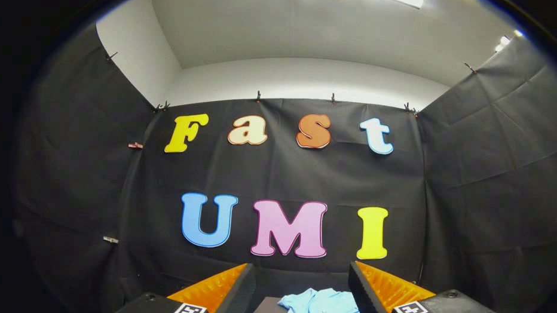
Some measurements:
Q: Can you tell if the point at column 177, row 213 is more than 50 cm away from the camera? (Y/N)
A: Y
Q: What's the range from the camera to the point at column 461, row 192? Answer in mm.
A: 605
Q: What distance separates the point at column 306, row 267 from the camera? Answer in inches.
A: 28.3
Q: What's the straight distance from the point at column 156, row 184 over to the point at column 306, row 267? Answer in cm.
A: 98.9
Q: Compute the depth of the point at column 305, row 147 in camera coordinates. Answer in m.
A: 1.062
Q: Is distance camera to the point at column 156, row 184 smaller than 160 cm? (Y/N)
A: Y
